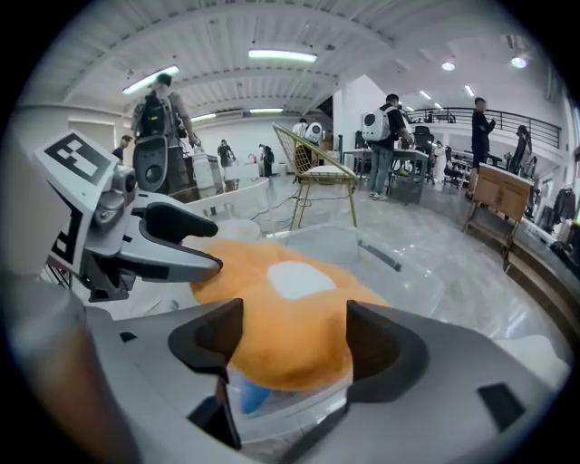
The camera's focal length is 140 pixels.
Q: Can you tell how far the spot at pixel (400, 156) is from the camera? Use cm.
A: 156.8 cm.
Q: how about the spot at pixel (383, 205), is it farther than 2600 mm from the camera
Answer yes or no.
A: No.
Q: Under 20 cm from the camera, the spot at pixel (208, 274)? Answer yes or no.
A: Yes.
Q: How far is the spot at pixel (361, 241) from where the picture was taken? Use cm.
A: 45.8 cm.
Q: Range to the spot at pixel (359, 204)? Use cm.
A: 173.3 cm.
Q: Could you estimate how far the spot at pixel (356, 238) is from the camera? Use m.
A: 0.473 m.
